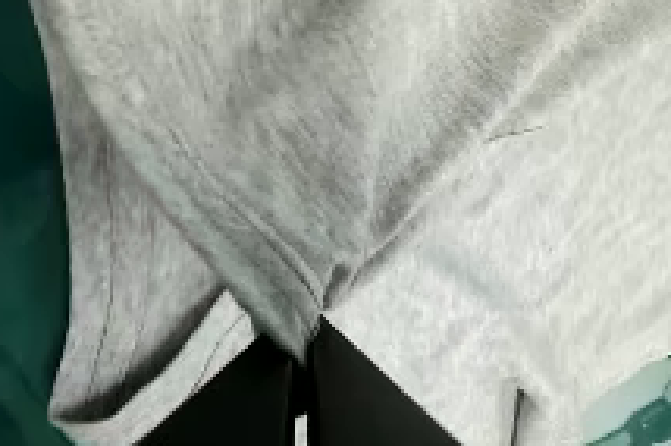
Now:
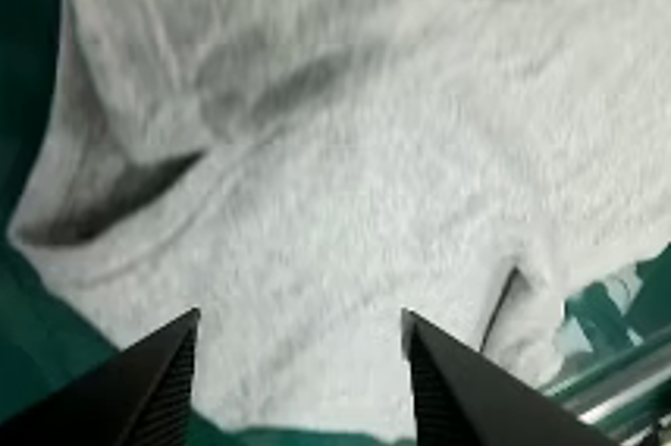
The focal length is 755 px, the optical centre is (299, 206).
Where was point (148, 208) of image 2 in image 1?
[165, 379]
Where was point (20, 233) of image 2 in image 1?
[60, 413]
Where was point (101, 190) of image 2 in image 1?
[124, 368]
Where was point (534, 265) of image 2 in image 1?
[540, 386]
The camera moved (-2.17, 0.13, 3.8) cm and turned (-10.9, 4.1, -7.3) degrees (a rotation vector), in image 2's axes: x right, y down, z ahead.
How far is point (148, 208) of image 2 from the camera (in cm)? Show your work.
Match in image 1: (165, 379)
Lens distortion: small
Corrected for the turn = (165, 379) rotated by (10.9, -4.1, 7.3) degrees = (100, 213)
Parallax in x = 100 - 148 = -48 px
Pixels from centre = 100 - 299 = -199 px
Depth = (focal length * move right - pixels from centre * move ahead) / parallax = (755 * (-2.17) - (-199) * 3.8) / (-48) = (-1638.35 - (-756.2)) / (-48) = -882.15 / (-48) = 18.4 cm
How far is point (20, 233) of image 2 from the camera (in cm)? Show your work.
Match in image 1: (60, 413)
Lens distortion: small
Corrected for the turn = (60, 413) rotated by (10.9, -4.1, 7.3) degrees = (-8, 233)
Parallax in x = -8 - 20 = -28 px
Pixels from centre = -8 - 299 = -307 px
Depth = (focal length * move right - pixels from centre * move ahead) / parallax = (755 * (-2.17) - (-307) * 3.8) / (-28) = (-1638.35 - (-1166.6)) / (-28) = -471.75 / (-28) = 16.8 cm
